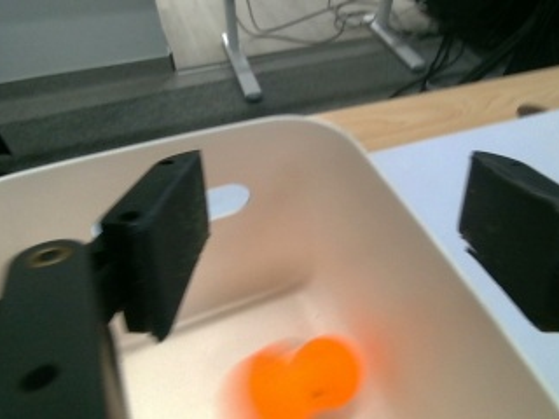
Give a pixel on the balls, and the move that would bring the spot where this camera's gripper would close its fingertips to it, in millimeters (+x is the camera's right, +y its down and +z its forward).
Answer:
(308, 374), offset (4, 105, 123)

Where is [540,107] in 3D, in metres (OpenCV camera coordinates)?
(0.351, -0.137, 0.478)

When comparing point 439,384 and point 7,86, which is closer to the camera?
point 439,384

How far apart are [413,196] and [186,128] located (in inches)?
50.40

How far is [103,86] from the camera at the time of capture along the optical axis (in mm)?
1672

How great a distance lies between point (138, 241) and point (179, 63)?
6.226 feet

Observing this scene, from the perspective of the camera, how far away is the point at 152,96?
1.63 meters

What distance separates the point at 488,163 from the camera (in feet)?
0.32

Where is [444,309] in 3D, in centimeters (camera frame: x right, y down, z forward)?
(6.5, 4.0, 14.4)

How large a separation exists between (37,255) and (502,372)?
0.452 ft

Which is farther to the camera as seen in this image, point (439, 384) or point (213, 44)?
point (213, 44)

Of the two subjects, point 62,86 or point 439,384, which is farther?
point 62,86

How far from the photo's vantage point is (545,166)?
0.37 meters

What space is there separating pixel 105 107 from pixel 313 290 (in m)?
1.56

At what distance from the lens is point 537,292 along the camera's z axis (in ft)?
0.26

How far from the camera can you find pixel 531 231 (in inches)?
3.12

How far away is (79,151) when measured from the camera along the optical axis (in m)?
1.42

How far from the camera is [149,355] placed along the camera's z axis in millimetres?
260
